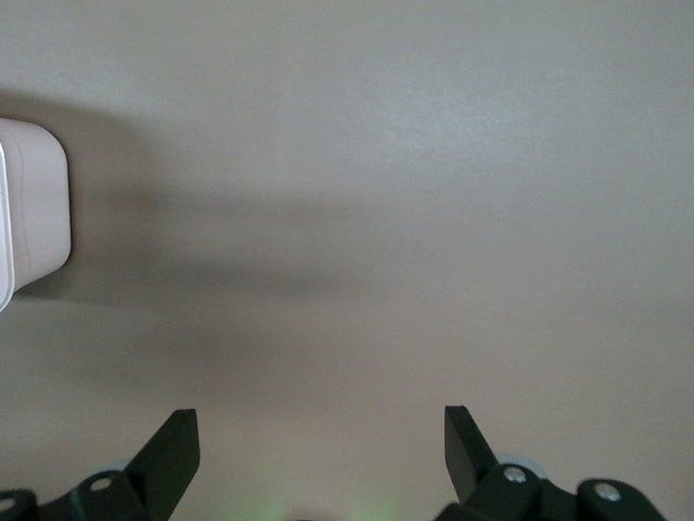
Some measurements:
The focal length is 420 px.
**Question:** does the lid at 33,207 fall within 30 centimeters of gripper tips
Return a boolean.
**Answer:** false

